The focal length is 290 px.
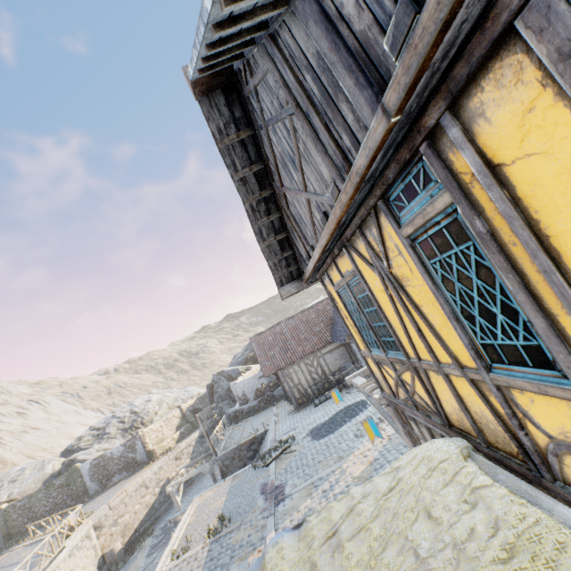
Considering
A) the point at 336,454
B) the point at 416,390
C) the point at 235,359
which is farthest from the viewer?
the point at 235,359

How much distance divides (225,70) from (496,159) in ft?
12.7

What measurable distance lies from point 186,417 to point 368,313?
3582 centimetres

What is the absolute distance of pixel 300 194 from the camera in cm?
392

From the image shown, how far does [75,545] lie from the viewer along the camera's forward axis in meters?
17.3

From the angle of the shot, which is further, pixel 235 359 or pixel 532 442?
pixel 235 359

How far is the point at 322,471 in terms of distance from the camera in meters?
10.5

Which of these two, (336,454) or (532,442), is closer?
(532,442)

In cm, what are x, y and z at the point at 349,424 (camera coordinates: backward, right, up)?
(-1325, 296, -644)

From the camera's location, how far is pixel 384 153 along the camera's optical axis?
2020 millimetres

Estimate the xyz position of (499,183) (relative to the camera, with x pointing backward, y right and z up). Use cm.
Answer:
(-154, 115, 55)

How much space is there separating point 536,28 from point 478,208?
864mm

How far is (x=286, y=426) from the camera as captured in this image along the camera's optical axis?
17.6m

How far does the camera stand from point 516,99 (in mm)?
1303

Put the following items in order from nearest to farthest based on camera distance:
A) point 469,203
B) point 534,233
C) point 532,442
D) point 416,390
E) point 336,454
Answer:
point 534,233, point 469,203, point 532,442, point 416,390, point 336,454

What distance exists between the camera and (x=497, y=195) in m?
1.57

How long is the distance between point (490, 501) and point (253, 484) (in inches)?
491

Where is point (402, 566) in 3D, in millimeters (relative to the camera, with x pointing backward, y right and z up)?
(-2203, 905, -2172)

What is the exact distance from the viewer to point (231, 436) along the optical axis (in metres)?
21.9

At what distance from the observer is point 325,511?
10.7 feet

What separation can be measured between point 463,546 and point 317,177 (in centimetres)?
346

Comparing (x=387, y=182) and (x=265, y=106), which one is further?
(x=265, y=106)

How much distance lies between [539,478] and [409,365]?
5.47 feet
